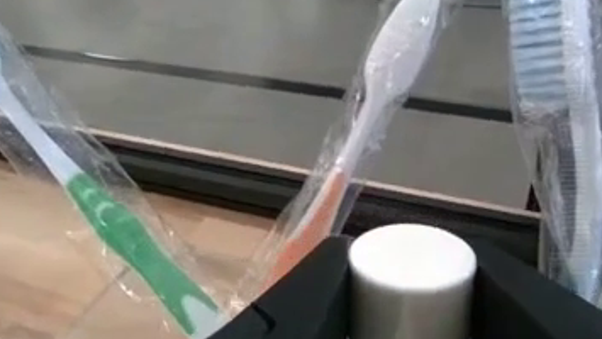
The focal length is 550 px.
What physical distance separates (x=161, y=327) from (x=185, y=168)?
9.5cm

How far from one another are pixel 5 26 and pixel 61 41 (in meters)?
0.385

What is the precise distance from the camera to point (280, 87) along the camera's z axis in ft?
6.851

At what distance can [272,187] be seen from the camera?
30.0 cm

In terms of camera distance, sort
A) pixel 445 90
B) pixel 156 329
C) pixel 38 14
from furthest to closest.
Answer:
pixel 38 14 > pixel 445 90 > pixel 156 329

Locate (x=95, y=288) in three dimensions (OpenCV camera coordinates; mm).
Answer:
(-99, 58, 278)

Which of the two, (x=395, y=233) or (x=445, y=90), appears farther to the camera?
(x=445, y=90)

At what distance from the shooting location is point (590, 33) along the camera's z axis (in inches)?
4.35

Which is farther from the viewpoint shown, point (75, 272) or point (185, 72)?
point (185, 72)

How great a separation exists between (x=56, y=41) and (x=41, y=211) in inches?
98.21

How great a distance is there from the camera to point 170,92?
6.989ft

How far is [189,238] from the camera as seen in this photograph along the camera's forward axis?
29.9cm

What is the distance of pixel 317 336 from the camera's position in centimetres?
6.9

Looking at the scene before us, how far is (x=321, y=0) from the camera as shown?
267.7 cm

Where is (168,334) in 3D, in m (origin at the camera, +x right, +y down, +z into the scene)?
(-0.058, 0.074, 0.253)

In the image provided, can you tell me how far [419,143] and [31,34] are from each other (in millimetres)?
1906

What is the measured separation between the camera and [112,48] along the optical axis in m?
2.462

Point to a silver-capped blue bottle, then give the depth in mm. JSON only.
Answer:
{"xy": [404, 326], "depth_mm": 87}
